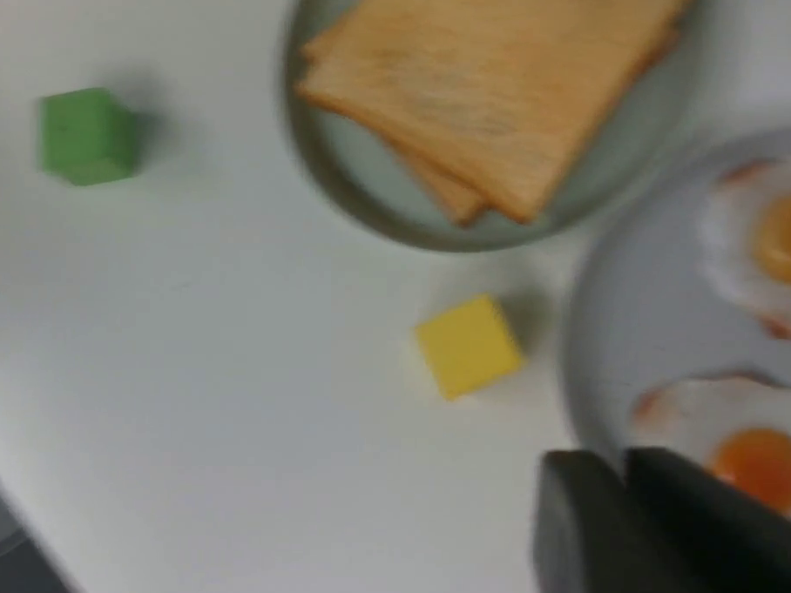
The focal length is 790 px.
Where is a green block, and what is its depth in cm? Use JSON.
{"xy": [87, 125], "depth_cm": 37.6}
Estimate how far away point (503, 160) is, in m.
0.327
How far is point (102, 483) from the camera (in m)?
0.391
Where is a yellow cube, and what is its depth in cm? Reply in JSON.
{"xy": [467, 341], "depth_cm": 32.3}
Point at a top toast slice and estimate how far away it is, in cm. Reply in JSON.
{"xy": [486, 76], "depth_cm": 32.7}
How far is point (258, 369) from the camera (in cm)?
37.9
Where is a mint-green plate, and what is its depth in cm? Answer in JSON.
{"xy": [358, 173], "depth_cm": 37.6}
